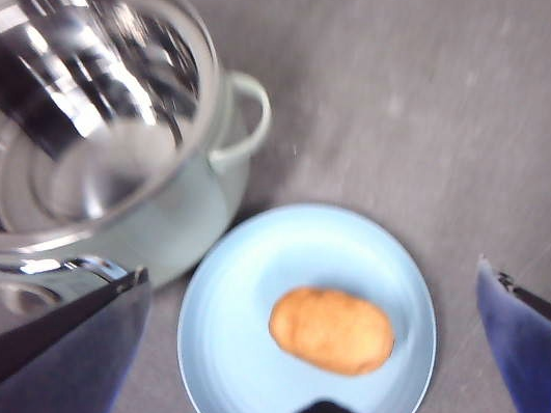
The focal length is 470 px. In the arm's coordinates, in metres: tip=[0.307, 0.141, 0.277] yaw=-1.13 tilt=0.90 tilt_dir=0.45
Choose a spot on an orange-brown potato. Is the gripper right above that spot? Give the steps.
Orange-brown potato: pixel (333, 329)
Spot straight below the gripper: (317, 395)
Error right in the picture ≈ 0.011 m
Error up in the picture ≈ 0.037 m
Picture right, in the arm's axes = (cos(yaw), sin(yaw)) = (cos(-1.13), sin(-1.13)) = (0.427, -0.904)
Picture up, in the arm's axes = (-sin(yaw), cos(yaw)) = (0.904, 0.427)
Move = error right * picture right + error up * picture up = 0.011 * (0.427, -0.904) + 0.037 * (0.904, 0.427) = (0.038, 0.006) m
New position = tip + move = (0.307, 0.141) + (0.038, 0.006) = (0.345, 0.147) m
Distance to move = sqrt(0.038^2 + 0.006^2) = 0.038 m
Lined up (within 0.02 m)? 0.038 >= 0.02, so no
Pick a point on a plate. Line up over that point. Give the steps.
Plate: pixel (245, 386)
Spot straight below the gripper: (317, 395)
Error right in the picture ≈ -0.057 m
Error up in the picture ≈ 0.006 m
Picture right, in the arm's axes = (cos(yaw), sin(yaw)) = (cos(-1.13), sin(-1.13)) = (0.427, -0.904)
Picture up, in the arm's axes = (-sin(yaw), cos(yaw)) = (0.904, 0.427)
Move = error right * picture right + error up * picture up = -0.057 * (0.427, -0.904) + 0.006 * (0.904, 0.427) = (-0.019, 0.054) m
New position = tip + move = (0.307, 0.141) + (-0.019, 0.054) = (0.288, 0.195) m
Distance to move = sqrt((-0.019)^2 + 0.054^2) = 0.057 m
Lined up before the move (within 0.02 m)? 0.057 >= 0.02, so no
